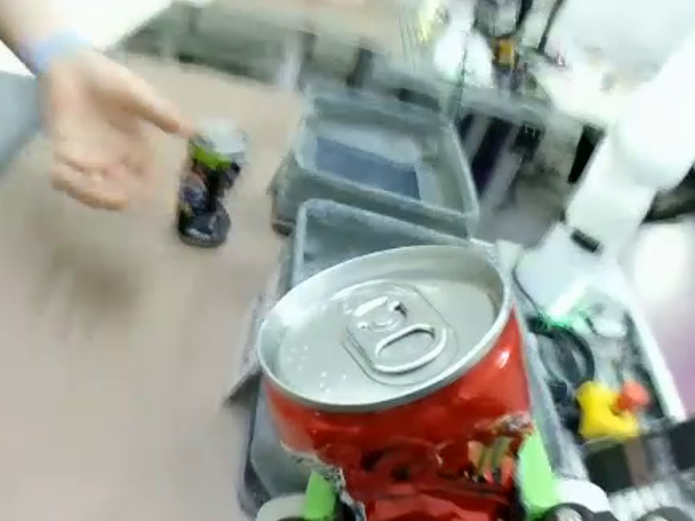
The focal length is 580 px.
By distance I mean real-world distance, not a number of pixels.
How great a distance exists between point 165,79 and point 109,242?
428 mm

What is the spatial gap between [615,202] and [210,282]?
581mm

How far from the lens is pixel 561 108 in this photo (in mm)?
1813

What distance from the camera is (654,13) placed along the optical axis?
8.701ft

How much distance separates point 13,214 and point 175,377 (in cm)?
27.7

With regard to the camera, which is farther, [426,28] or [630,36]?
[630,36]

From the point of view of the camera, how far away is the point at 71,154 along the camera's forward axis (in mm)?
402

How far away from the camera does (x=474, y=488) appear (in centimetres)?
10.7

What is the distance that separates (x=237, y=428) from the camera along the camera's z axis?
0.453 metres

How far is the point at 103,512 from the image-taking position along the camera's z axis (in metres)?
0.363

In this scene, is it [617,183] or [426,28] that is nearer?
[617,183]

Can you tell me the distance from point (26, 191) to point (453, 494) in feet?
2.078

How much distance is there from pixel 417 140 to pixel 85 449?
657mm

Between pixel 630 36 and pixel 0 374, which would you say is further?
pixel 630 36

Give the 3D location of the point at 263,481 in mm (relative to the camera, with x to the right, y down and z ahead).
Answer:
(-60, 158, 394)

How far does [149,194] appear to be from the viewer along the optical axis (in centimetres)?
65.0

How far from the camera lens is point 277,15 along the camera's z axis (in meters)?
1.671

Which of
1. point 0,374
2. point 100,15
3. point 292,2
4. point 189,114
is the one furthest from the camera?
point 292,2

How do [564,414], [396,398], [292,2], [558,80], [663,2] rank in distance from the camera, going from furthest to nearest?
[663,2] → [558,80] → [292,2] → [564,414] → [396,398]

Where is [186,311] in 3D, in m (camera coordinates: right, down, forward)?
(-0.152, 0.047, 0.533)

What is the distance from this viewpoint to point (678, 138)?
0.649 meters

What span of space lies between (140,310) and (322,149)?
0.398 metres

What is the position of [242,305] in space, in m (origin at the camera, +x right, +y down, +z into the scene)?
(-0.102, 0.043, 0.560)
